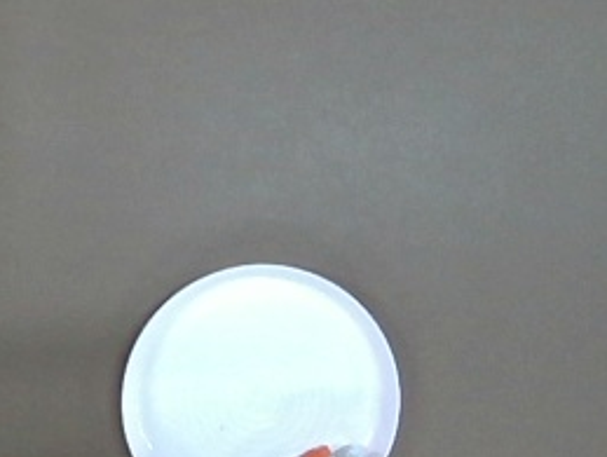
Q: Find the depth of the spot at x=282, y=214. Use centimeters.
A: 61.2 cm
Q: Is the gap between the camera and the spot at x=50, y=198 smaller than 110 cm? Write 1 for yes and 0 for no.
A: 1
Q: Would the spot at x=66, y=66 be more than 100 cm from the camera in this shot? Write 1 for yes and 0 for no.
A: 0
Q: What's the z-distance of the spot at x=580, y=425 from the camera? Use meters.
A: 0.637 m
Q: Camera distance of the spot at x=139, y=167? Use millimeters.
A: 600 mm
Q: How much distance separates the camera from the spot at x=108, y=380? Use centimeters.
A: 59.6 cm
